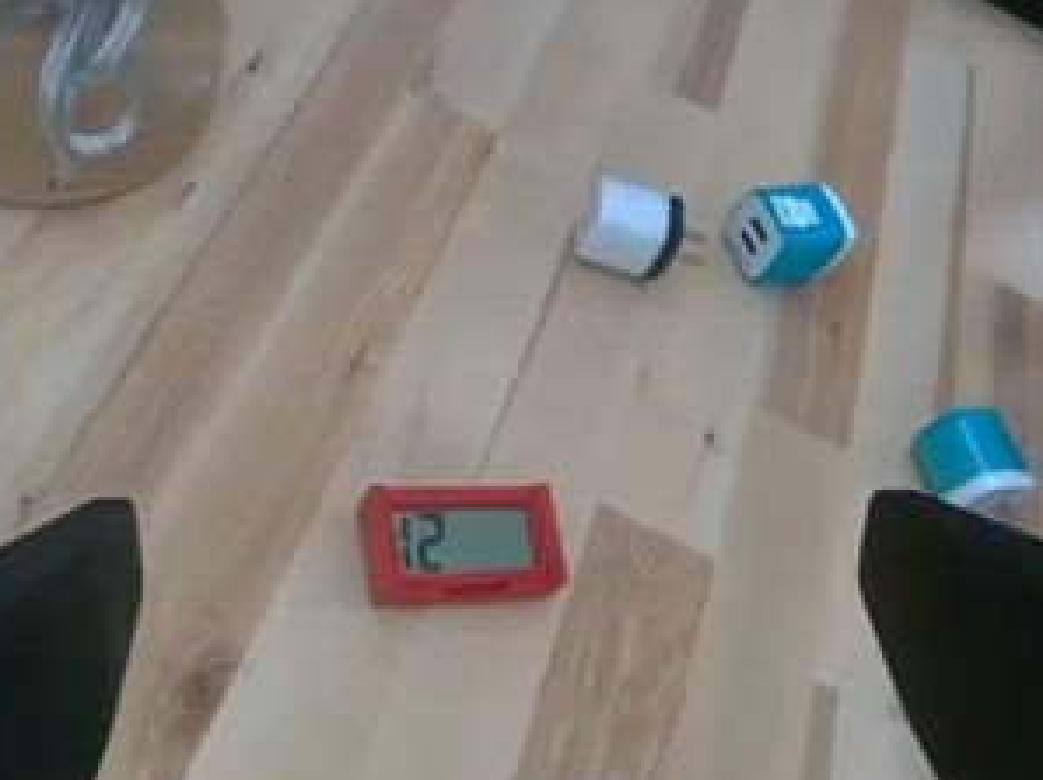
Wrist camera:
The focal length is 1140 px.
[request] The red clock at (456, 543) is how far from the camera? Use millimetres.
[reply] Roughly 364 millimetres from the viewpoint.
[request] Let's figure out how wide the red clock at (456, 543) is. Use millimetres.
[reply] That'd be about 37 millimetres.
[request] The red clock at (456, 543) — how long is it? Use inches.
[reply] Probably 2.5 inches.
